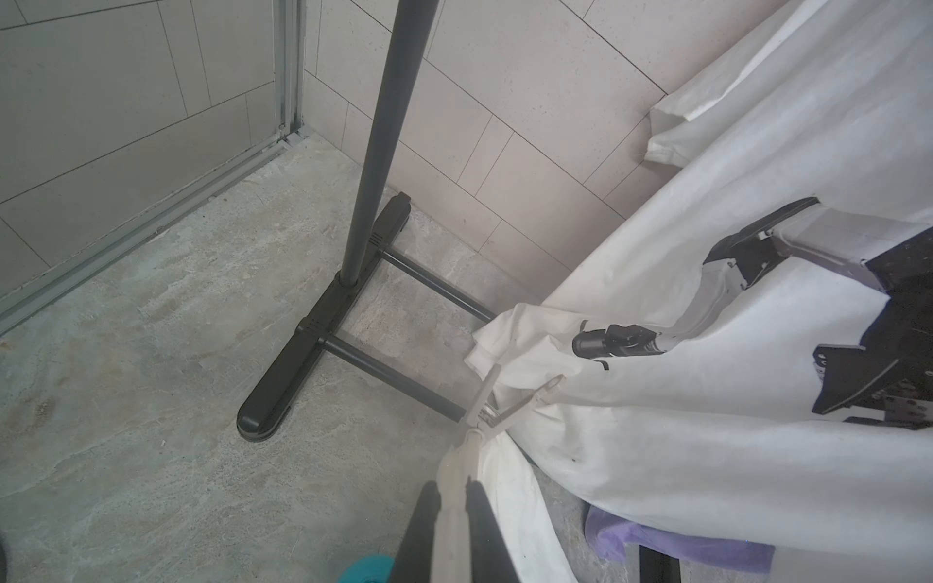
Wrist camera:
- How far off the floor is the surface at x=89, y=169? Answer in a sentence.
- Its height is 49 millimeters.
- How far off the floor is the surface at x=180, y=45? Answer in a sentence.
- It's 140 millimeters up.
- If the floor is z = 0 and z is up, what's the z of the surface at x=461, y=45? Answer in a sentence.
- Its height is 204 millimeters.
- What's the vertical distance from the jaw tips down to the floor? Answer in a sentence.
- The tips are 307 millimeters up.
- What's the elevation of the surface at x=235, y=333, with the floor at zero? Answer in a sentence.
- It's 0 millimeters up.
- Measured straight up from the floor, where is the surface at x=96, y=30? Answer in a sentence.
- Its height is 163 millimeters.
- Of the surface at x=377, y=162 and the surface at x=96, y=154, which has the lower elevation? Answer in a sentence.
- The surface at x=96, y=154 is lower.
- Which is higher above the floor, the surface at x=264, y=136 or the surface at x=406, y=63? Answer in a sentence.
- It's the surface at x=406, y=63.
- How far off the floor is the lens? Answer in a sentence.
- It's 405 millimeters up.
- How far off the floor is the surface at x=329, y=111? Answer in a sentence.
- It's 27 millimeters up.
